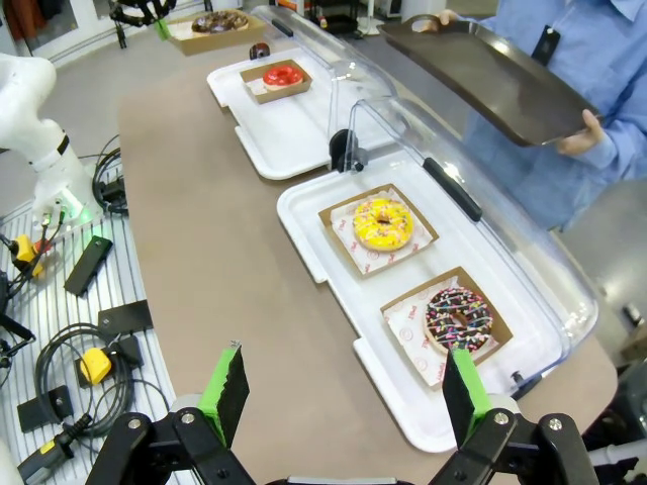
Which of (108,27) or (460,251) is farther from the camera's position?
(108,27)

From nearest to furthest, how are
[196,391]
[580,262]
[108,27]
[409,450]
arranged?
[409,450] < [196,391] < [580,262] < [108,27]

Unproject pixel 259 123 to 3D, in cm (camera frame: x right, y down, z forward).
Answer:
(-13.6, -26.9, 73.0)

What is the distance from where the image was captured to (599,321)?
141.1 cm

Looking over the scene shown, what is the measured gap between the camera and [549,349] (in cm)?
45.5

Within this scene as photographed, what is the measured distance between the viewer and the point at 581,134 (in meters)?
0.413

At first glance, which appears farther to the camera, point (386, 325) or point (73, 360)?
point (73, 360)

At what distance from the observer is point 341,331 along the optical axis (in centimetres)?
48.8

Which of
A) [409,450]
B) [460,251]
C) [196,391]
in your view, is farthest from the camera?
[460,251]

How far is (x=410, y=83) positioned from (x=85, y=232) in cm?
234.9

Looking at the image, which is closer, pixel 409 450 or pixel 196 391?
pixel 409 450

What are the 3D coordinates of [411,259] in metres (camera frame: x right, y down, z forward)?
(0.133, 0.011, 0.544)

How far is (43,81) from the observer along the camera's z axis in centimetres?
55.0

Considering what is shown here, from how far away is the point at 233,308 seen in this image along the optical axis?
1.670 feet

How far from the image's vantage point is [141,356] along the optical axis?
23.55 inches

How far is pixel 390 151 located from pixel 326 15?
9.374 ft

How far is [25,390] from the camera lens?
0.546 metres

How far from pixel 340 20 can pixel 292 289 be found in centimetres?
306.8

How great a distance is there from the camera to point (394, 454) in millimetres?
397

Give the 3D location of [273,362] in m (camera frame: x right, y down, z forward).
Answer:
(-0.067, 0.146, 0.466)

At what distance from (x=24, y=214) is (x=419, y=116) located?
105.2cm

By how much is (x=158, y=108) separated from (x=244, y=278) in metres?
0.554

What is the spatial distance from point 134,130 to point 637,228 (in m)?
2.640
